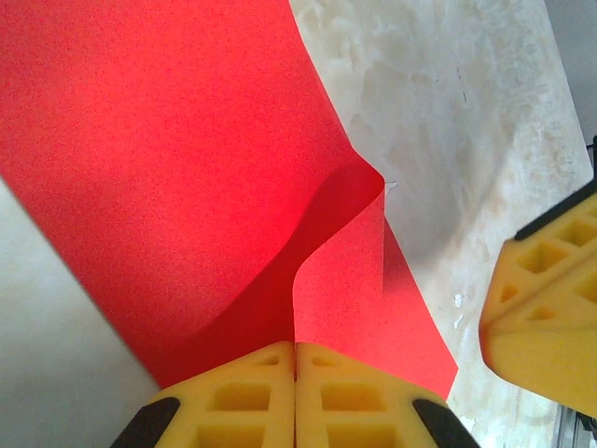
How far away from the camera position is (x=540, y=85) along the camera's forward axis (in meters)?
0.347

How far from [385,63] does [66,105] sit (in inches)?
5.18

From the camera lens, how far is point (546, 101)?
0.352 m

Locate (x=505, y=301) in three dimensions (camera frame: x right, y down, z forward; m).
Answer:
(0.057, 0.020, 0.098)

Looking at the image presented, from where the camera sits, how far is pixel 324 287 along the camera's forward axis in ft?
0.378

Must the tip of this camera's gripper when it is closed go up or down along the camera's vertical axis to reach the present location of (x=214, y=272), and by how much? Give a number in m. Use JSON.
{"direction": "up", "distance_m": 0.023}

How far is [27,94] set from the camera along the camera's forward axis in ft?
0.230

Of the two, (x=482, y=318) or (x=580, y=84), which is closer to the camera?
(x=482, y=318)

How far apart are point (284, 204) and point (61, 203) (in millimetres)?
58

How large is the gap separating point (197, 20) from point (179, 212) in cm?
5.4

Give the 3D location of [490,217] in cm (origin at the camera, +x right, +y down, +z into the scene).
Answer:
(11.8, -0.6, 21.8)

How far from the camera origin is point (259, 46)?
0.112 metres

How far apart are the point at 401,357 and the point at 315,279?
0.178 feet

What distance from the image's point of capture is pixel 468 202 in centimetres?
20.0

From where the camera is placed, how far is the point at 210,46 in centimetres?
10.0

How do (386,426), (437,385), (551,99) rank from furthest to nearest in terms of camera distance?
(551,99)
(437,385)
(386,426)

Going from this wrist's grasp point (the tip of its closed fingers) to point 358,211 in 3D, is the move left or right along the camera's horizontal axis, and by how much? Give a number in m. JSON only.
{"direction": "right", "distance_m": 0.023}

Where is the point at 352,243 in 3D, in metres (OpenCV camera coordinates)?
(0.021, 0.005, 0.127)

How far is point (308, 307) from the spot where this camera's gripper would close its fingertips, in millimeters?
20

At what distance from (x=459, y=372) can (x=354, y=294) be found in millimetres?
85

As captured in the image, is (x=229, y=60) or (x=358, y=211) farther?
(x=358, y=211)

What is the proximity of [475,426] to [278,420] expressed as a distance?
157mm

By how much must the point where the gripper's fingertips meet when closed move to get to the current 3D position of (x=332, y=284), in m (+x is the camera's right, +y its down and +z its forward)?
(0.012, -0.016, 0.024)

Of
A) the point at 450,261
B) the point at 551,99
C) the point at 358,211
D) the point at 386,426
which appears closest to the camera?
the point at 386,426

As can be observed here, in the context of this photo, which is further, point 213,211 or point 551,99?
point 551,99

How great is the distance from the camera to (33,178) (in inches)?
2.72

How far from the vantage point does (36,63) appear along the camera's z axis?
0.072m
